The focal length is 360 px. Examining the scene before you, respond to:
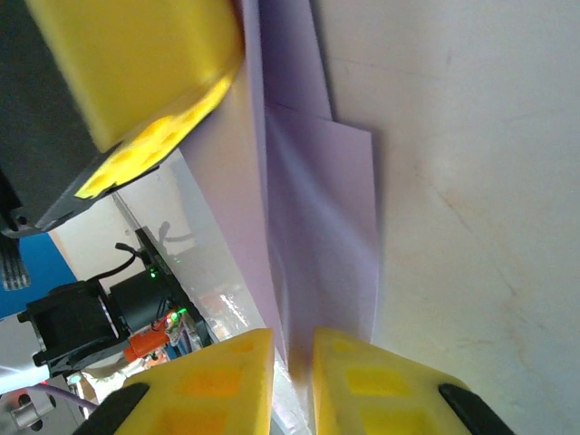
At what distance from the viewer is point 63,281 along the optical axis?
682mm

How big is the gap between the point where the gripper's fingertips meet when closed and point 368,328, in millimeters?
20

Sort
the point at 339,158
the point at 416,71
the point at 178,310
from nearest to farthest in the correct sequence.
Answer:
the point at 416,71
the point at 339,158
the point at 178,310

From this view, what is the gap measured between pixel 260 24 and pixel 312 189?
0.038m

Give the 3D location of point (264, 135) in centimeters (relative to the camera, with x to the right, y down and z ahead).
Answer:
(-0.6, -2.1, 9.0)

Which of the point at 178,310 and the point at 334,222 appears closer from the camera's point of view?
the point at 334,222

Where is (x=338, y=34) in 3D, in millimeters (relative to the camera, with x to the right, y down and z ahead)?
(9, -33, 64)

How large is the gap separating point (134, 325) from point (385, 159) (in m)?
0.415

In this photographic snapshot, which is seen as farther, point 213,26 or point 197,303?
point 197,303

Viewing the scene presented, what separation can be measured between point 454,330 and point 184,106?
7.6 centimetres

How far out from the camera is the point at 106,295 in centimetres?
40.5

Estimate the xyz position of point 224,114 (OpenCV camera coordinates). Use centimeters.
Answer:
(-1.8, -2.9, 9.9)

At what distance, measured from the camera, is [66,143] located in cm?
7.6

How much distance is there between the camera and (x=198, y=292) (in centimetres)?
32.5

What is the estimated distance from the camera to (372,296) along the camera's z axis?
0.088 meters

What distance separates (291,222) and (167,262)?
0.354 meters

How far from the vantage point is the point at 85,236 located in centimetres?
67.3

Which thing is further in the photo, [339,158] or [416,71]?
[339,158]

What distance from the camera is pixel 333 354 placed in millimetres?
75

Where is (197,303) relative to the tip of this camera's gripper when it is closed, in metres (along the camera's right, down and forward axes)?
(-0.094, 0.053, 0.266)

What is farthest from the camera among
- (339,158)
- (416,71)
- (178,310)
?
(178,310)

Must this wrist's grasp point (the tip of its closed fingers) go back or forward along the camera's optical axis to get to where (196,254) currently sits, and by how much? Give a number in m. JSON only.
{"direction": "forward", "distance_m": 0.163}

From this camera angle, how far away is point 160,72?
72mm

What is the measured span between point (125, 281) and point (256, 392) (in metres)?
0.409

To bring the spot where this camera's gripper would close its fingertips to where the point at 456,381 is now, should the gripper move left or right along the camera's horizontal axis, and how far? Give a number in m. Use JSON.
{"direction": "right", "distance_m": 0.030}

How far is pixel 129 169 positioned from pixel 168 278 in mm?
340

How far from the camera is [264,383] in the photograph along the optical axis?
0.229ft
